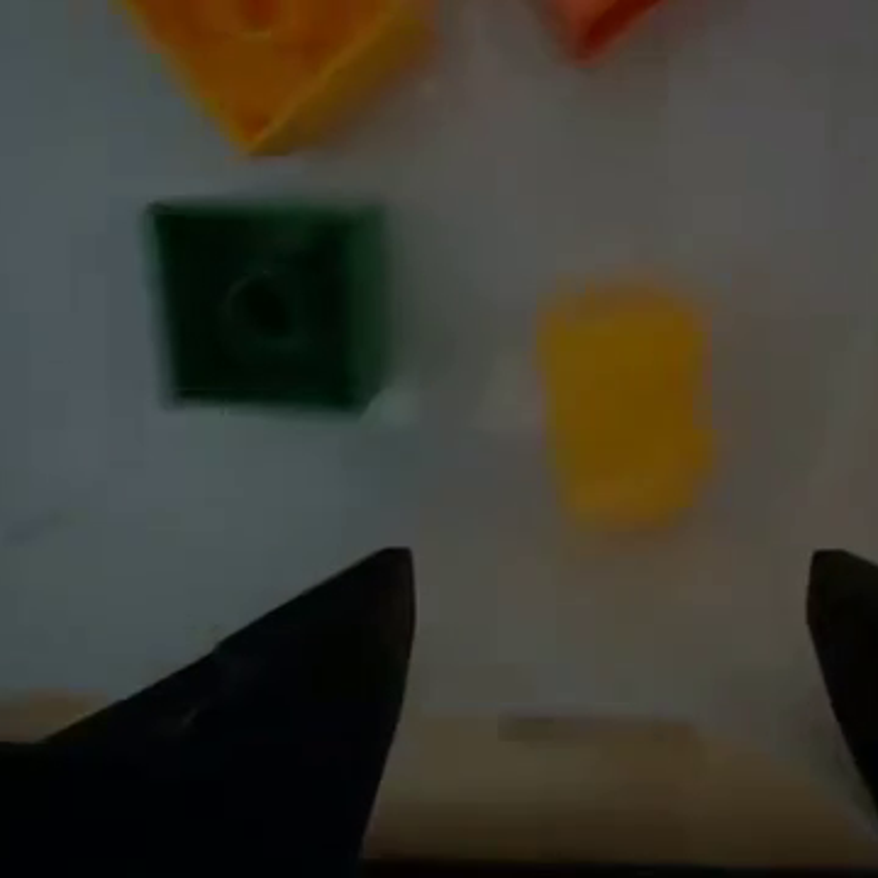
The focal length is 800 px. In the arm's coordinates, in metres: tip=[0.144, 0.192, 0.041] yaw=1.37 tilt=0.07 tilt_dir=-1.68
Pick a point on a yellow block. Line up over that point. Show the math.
Yellow block: at (620, 401)
Where the gripper would land: (620, 516)
Offset right in the image ≈ -0.001 m
Offset up in the image ≈ 0.020 m
Image right, in the arm's axes = (cos(yaw), sin(yaw)) = (cos(1.37), sin(1.37)) = (0.199, 0.980)
Image up, in the arm's axes = (-sin(yaw), cos(yaw)) = (-0.980, 0.199)
Move = offset right × image right + offset up × image up = -0.001 × (0.199, 0.980) + 0.020 × (-0.980, 0.199) = (-0.020, 0.003) m
Goal = tip + move = (0.144, 0.192) + (-0.020, 0.003) = (0.124, 0.195) m
Distance to move = √((-0.020)² + 0.003²) = 0.02022 m
Lined up before the move (within 0.02 m)? 0.02022 ≥ 0.02, so no
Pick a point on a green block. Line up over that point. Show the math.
Green block: at (264, 298)
Where the gripper would land: (620, 516)
Offset right in the image ≈ -0.059 m
Offset up in the image ≈ 0.032 m
Image right, in the arm's axes = (cos(yaw), sin(yaw)) = (cos(1.37), sin(1.37)) = (0.199, 0.980)
Image up, in the arm's axes = (-sin(yaw), cos(yaw)) = (-0.980, 0.199)
Move = offset right × image right + offset up × image up = -0.059 × (0.199, 0.980) + 0.032 × (-0.980, 0.199) = (-0.043, -0.051) m
Goal = tip + move = (0.144, 0.192) + (-0.043, -0.051) = (0.101, 0.141) m
Distance to move = √((-0.043)² + (-0.051)²) = 0.067 m
Lined up before the move (within 0.02 m)? 0.067 ≥ 0.02, so no
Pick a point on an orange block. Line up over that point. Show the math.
Orange block: at (267, 49)
Where the gripper would land: (620, 516)
Offset right in the image ≈ -0.055 m
Offset up in the image ≈ 0.069 m
Image right, in the arm's axes = (cos(yaw), sin(yaw)) = (cos(1.37), sin(1.37)) = (0.199, 0.980)
Image up, in the arm's axes = (-sin(yaw), cos(yaw)) = (-0.980, 0.199)
Move = offset right × image right + offset up × image up = -0.055 × (0.199, 0.980) + 0.069 × (-0.980, 0.199) = (-0.079, -0.040) m
Goal = tip + move = (0.144, 0.192) + (-0.079, -0.040) = (0.065, 0.152) m
Distance to move = √((-0.079)² + (-0.040)²) = 0.089 m
Lined up before the move (within 0.02 m)? 0.089 ≥ 0.02, so no
